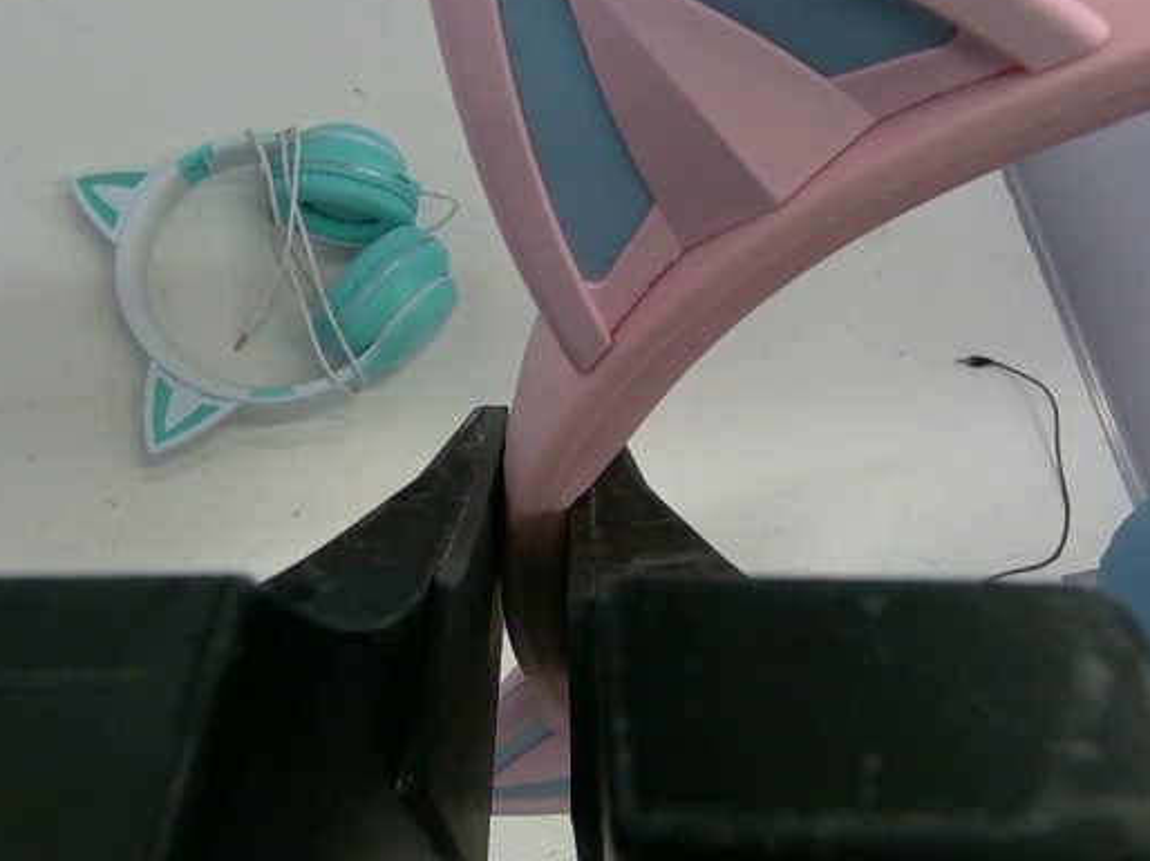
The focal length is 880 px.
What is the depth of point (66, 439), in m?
0.47
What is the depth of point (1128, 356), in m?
0.79
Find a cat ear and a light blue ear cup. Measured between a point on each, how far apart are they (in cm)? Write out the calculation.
Cat ear: at (106, 191), depth: about 49.8 cm
Light blue ear cup: at (359, 191), depth: about 50.3 cm
Gap in the image plane: about 14.4 cm
Depth gap = 50.3 - 49.8 = 0.5 cm
Distance = sqrt(gap in the image plane^2 + depth gap^2) = sqrt(14.4^2 + 0.5^2) = 14.4 cm
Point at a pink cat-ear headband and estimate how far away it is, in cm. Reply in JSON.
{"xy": [726, 54], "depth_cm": 7.2}
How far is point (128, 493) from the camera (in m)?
0.47
